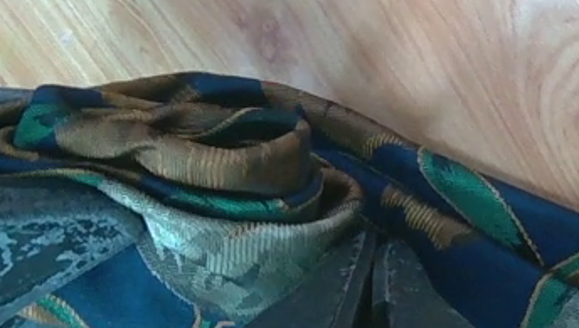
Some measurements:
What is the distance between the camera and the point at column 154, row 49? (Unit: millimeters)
Somewhere near 191 millimeters.
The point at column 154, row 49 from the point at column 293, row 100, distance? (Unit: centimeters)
Somewhere around 5.7 centimeters.
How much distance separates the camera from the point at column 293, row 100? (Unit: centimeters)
Somewhere near 14.8 centimeters.
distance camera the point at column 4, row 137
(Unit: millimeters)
Somewhere near 125 millimeters.
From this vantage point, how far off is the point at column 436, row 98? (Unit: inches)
The camera is 5.5 inches from the point at column 436, row 98.
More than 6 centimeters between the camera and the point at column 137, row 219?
yep
